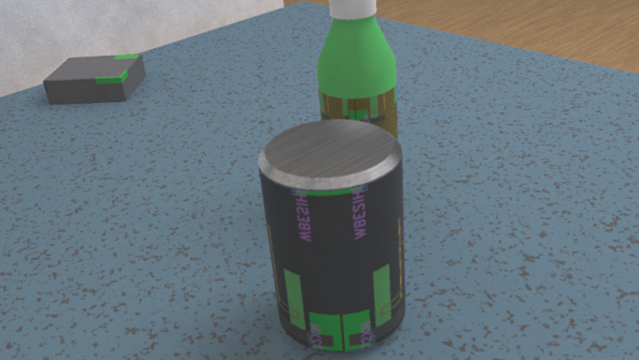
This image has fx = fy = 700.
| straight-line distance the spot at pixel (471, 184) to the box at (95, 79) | 41cm |
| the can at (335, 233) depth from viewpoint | 34cm |
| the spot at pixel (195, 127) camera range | 66cm |
